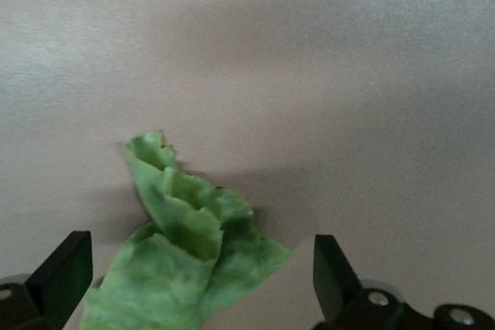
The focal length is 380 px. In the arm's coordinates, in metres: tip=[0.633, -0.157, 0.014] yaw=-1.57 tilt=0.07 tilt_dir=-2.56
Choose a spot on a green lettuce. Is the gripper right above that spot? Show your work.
Green lettuce: at (185, 262)
Going straight down, the gripper lands at: (203, 252)
Error right in the picture ~ -0.008 m
Error up in the picture ~ -0.002 m
Picture right, in the arm's axes = (cos(yaw), sin(yaw)) = (cos(-1.57), sin(-1.57)) = (0.001, -1.000)
Picture up, in the arm's axes = (-sin(yaw), cos(yaw)) = (1.000, 0.001)
Move = error right * picture right + error up * picture up = -0.008 * (0.001, -1.000) + (-0.002) * (1.000, 0.001) = (-0.002, 0.008) m
New position = tip + move = (0.633, -0.157) + (-0.002, 0.008) = (0.631, -0.149) m
Distance to move = sqrt((-0.002)**2 + 0.008**2) = 0.008 m
Lined up (within 0.02 m)? 0.008 < 0.02, so yes
